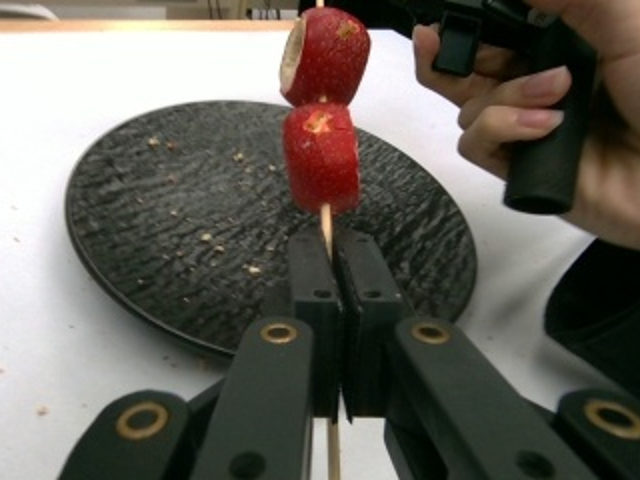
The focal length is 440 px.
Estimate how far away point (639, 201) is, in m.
0.16
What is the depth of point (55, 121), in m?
0.28
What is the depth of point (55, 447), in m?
0.14
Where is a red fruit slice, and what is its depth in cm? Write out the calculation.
Pixel: (319, 131)
Endpoints: (317, 104), (323, 202)
Span in the image = sqrt((323 - 317)**2 + (202 - 104)**2) = 98 px
True span ~ 2.4 cm
Depth = focal length * true span / span in the image = 440 * 2.4 / 98 = 10.8 cm
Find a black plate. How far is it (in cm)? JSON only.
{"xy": [183, 215], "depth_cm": 21.9}
